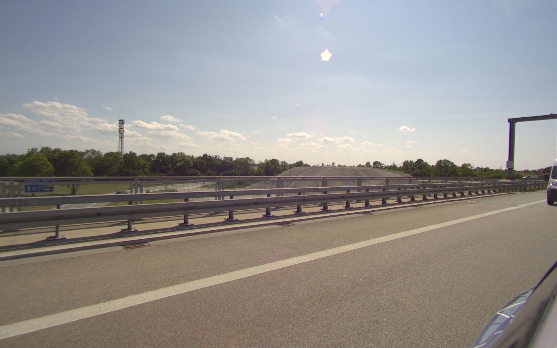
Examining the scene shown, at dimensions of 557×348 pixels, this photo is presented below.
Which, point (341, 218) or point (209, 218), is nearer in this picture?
point (209, 218)

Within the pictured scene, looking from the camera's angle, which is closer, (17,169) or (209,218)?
(209,218)

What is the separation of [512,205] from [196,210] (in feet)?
48.8

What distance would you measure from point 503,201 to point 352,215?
35.1 ft

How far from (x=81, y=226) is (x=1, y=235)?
1348mm

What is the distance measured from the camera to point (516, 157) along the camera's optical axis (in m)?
31.4

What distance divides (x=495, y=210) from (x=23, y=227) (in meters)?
14.8

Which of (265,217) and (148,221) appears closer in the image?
(148,221)

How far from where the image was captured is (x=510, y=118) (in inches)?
1254

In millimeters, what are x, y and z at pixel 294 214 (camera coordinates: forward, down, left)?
(9504, 1377, -644)

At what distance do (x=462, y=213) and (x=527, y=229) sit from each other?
3121 mm

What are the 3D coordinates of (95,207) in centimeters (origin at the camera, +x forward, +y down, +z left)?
(594, 74, 369)

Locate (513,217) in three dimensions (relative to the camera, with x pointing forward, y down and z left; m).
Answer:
(9.83, 1.54, -8.14)

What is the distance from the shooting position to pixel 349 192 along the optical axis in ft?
36.1

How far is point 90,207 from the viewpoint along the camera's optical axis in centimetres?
591

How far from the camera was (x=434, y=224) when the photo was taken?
27.2 feet

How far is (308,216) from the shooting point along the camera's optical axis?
9162mm

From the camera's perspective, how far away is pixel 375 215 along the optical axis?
10.1 meters

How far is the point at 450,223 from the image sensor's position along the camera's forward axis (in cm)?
859

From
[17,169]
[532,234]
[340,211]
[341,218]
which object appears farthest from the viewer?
[17,169]

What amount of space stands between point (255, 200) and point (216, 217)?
123 centimetres

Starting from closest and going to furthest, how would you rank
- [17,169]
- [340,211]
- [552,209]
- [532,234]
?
[532,234] → [340,211] → [552,209] → [17,169]

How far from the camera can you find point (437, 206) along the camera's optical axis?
510 inches
